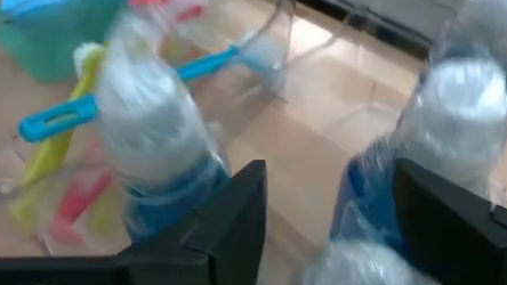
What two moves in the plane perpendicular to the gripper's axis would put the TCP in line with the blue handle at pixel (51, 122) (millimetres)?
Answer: Left by 161 mm, then down by 26 mm.
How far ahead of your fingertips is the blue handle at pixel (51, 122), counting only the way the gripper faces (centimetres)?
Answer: 10.9 cm.
